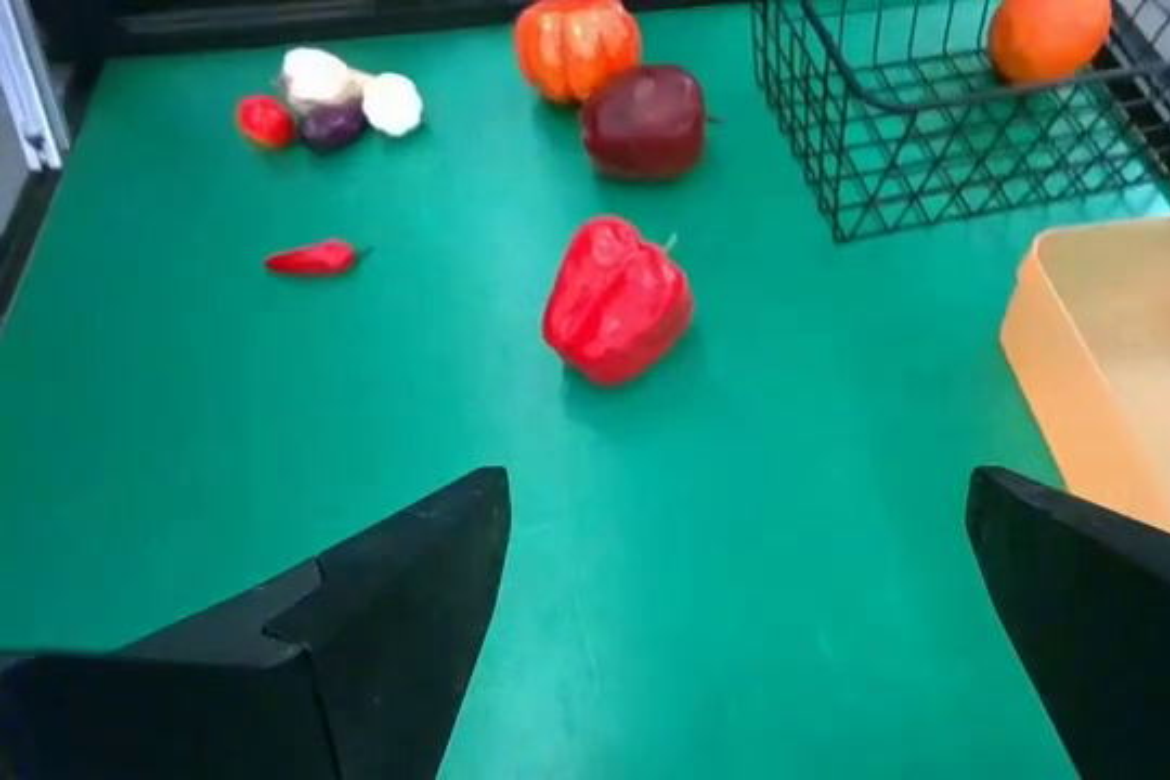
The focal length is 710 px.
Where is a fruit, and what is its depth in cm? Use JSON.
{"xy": [575, 33], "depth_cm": 43.4}
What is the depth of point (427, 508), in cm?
8.9
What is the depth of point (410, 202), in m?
0.441
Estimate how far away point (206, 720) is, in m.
0.048
